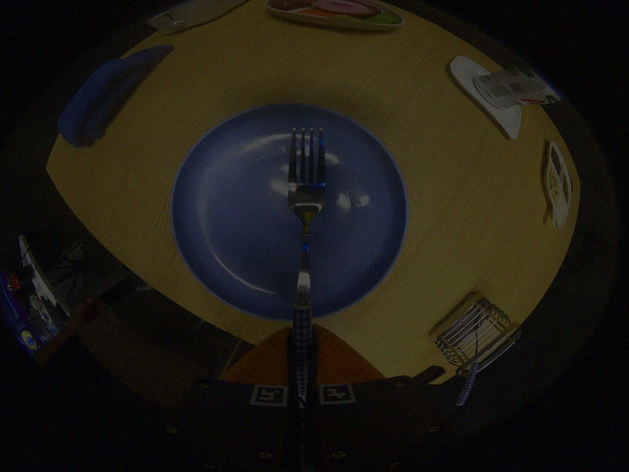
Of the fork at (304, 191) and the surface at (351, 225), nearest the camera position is the fork at (304, 191).
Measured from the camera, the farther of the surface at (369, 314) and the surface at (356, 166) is the surface at (369, 314).
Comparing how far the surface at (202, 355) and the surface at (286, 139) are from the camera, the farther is the surface at (202, 355).
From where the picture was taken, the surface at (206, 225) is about 18 cm away.
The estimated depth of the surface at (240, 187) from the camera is 17 cm.
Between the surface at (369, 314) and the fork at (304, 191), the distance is 17 cm.
